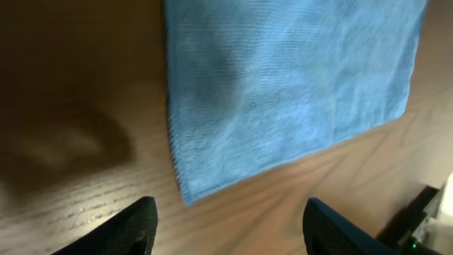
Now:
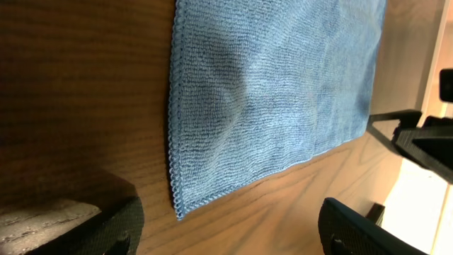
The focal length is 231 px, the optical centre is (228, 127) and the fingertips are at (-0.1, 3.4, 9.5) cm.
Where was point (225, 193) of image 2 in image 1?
[233, 182]
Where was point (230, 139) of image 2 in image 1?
[232, 135]
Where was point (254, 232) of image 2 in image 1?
[269, 215]
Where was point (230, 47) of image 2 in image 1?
[222, 55]
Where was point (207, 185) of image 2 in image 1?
[212, 177]
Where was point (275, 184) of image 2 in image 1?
[289, 172]
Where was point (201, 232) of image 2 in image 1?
[213, 215]
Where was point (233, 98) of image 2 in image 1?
[232, 99]
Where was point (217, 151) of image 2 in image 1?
[220, 147]
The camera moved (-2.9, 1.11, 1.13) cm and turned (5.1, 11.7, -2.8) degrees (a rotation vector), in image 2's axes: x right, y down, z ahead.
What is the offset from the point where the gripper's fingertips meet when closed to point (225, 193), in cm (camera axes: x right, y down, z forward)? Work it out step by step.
Same point in image 1: (233, 182)
Lens distortion: small
With the camera's turn undone = (233, 182) rotated by (-5.1, -11.7, 2.8) degrees = (181, 205)
Disparity in x = 181 − 225 = -44 px
Pixels from centre = 181 − 228 = -47 px
Depth = (focal length × move right − pixels from centre × move ahead) ÷ disparity = (231 × (-2.9) − (-47) × 1.13) ÷ (-44) = (-669.9 − (-53.11)) ÷ (-44) = -616.79 ÷ (-44) = 14.0 cm
Right of the camera = (x − centre x) × depth ÷ focal length = (225 − 228) × 14.0 ÷ 231 = -0.2 cm
Down from the camera = (y − centre y) × depth ÷ focal length = (193 − 127) × 14.0 ÷ 231 = 4.0 cm
From the fingertips = (right, down, depth) − fingertips = (-0.2, 4.0, 14.0) − (-0.1, 3.4, 9.5) = (-0.1, 0.6, 4.5) cm
Between the fingers? no
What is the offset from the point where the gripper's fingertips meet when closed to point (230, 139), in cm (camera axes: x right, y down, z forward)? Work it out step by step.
Same point in image 1: (232, 135)
Lens distortion: small
With the camera's turn undone = (232, 135) rotated by (-5.1, -11.7, 2.8) degrees = (183, 155)
Disparity in x = 183 − 230 = -47 px
Pixels from centre = 183 − 228 = -45 px
Depth = (focal length × move right − pixels from centre × move ahead) ÷ disparity = (231 × (-2.9) − (-45) × 1.13) ÷ (-47) = (-669.9 − (-50.85)) ÷ (-47) = -619.05 ÷ (-47) = 13.2 cm
Right of the camera = (x − centre x) × depth ÷ focal length = (230 − 228) × 13.2 ÷ 231 = 0.1 cm
Down from the camera = (y − centre y) × depth ÷ focal length = (139 − 127) × 13.2 ÷ 231 = 0.7 cm
From the fingertips = (right, down, depth) − fingertips = (0.1, 0.7, 13.2) − (-0.1, 3.4, 9.5) = (0.2, -2.7, 3.7) cm
Between the fingers? no
